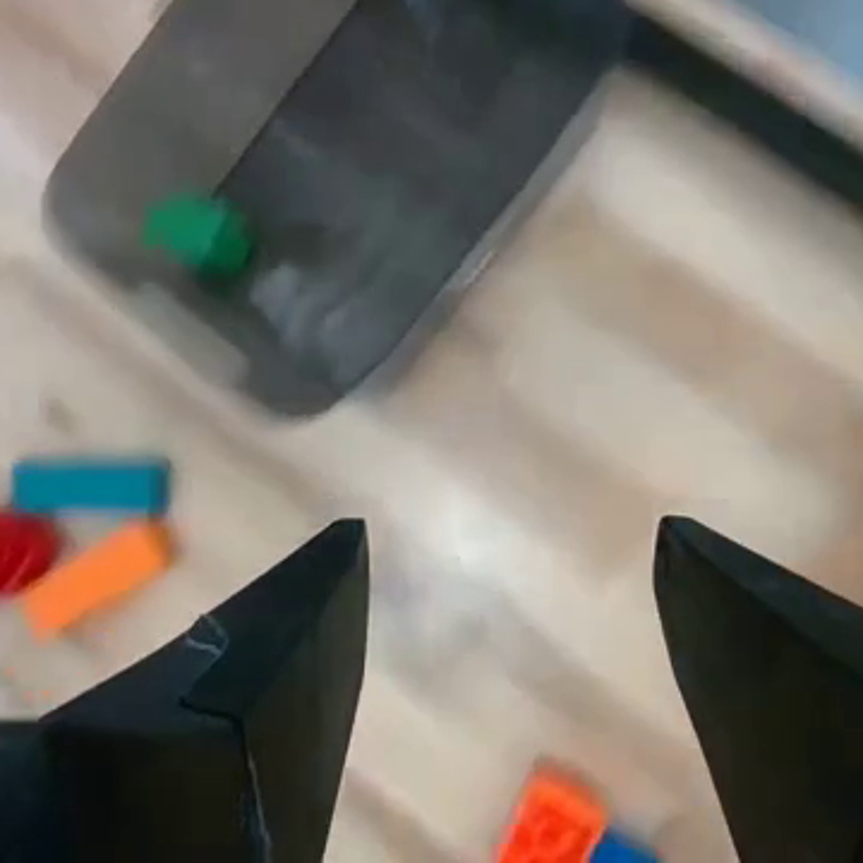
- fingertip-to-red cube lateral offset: left 21.5 centimetres
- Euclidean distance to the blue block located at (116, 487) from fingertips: 29.4 centimetres
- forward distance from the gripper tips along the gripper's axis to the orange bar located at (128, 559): 21.0 centimetres
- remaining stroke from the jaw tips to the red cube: 21.5 centimetres
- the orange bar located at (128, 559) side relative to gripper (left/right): left
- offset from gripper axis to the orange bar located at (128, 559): left 16.0 centimetres, then down 12.2 centimetres
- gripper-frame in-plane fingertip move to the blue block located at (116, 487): left 16.6 centimetres, then down 9.3 centimetres
